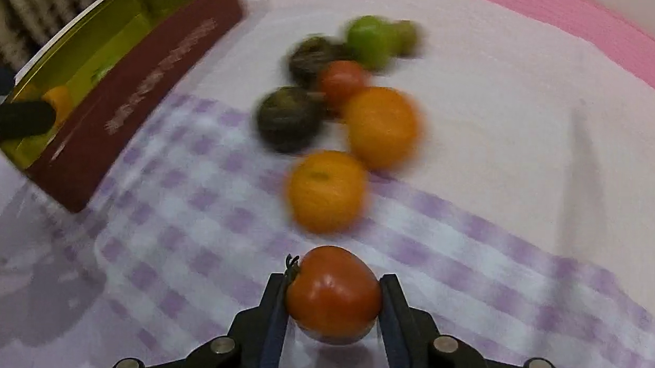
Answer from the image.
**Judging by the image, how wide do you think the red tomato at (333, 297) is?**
0.030 m

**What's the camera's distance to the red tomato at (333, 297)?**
0.098 m

